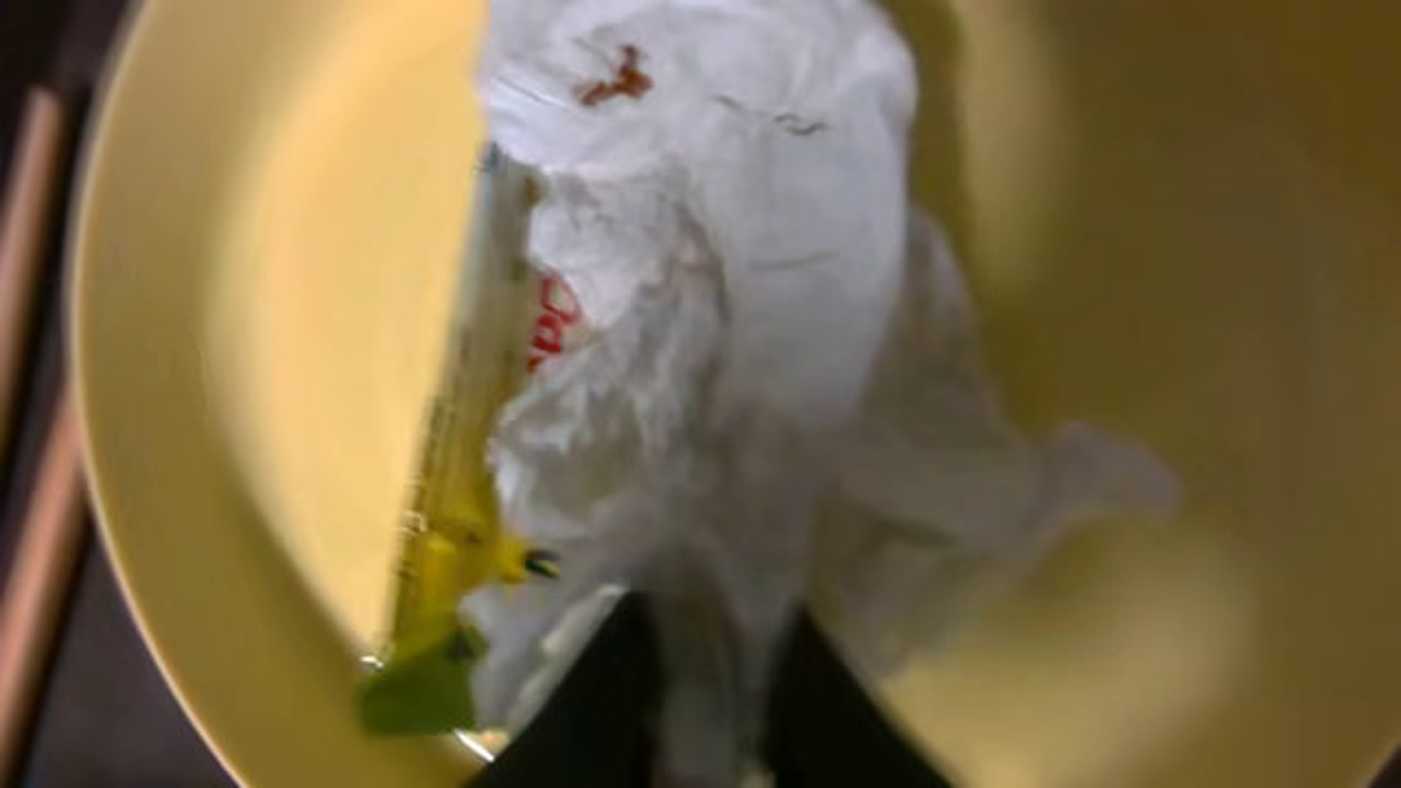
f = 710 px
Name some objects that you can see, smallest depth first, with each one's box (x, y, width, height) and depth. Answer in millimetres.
1. yellow bowl: [74, 0, 1327, 788], 97 mm
2. yellow snack wrapper: [359, 147, 219, 588], 97 mm

